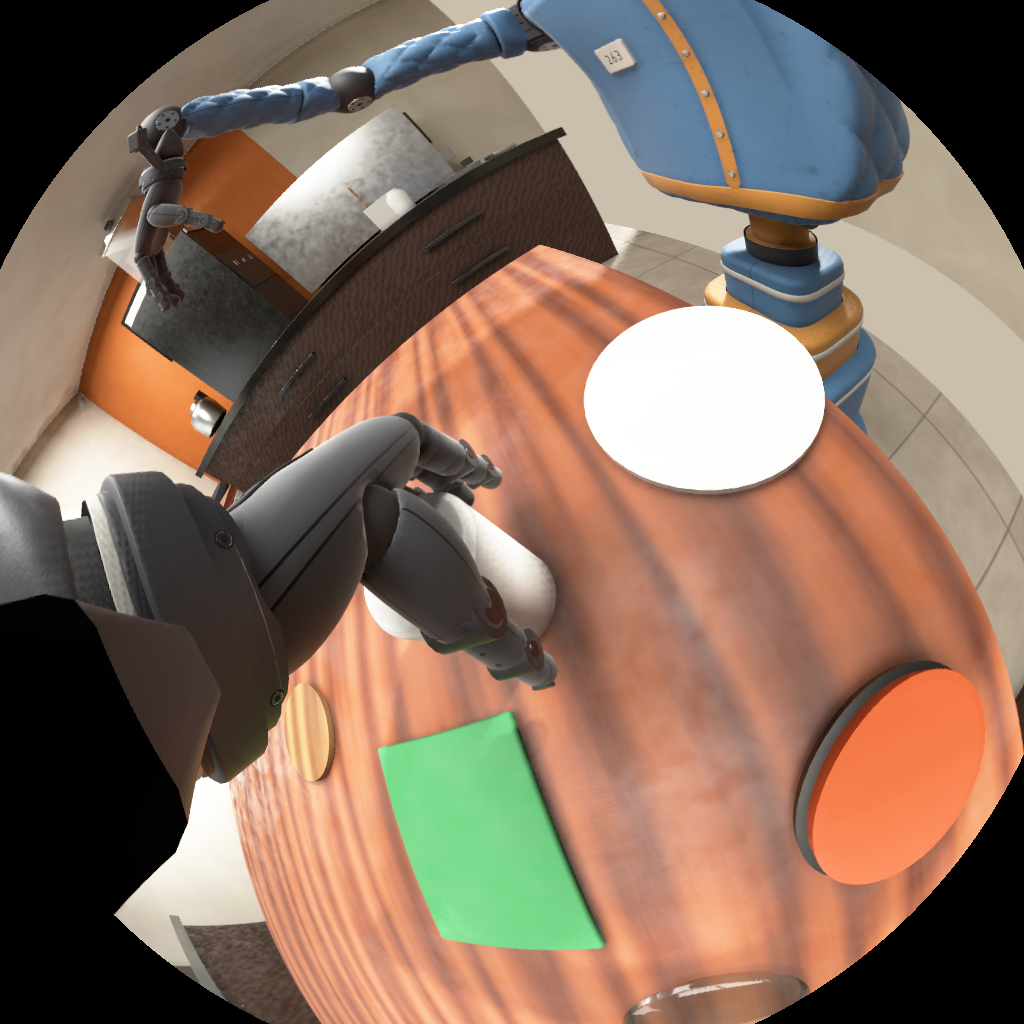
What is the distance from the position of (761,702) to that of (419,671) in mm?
222

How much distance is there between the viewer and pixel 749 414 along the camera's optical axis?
16.6 cm

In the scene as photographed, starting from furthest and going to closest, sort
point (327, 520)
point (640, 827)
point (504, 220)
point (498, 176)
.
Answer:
point (504, 220)
point (498, 176)
point (640, 827)
point (327, 520)

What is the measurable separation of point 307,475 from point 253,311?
7.350 feet

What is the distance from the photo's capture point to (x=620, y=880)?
0.099 metres

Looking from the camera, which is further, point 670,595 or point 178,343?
point 178,343

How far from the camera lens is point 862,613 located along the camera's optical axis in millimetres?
101

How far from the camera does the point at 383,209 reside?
1363mm

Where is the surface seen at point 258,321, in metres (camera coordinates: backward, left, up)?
(-1.391, 1.485, 1.116)

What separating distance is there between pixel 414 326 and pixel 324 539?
2.033 metres

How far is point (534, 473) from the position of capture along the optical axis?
251mm

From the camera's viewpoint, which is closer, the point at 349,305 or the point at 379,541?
the point at 379,541

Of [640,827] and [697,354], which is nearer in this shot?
[640,827]

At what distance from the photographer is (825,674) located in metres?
0.102

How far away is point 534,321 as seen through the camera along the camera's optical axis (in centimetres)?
34.7

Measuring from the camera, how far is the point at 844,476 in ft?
0.425

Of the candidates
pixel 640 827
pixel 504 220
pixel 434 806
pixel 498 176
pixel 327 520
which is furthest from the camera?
pixel 504 220

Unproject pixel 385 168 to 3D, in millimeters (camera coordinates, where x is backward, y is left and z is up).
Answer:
(-1178, 746, 2027)

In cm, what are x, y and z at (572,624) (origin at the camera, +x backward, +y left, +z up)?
(-18.8, -3.5, -6.5)

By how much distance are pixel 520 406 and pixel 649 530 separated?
16.5 cm

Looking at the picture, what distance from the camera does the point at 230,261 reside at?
3.558 ft

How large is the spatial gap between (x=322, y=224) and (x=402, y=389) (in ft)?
6.748

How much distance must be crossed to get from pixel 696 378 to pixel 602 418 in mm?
73
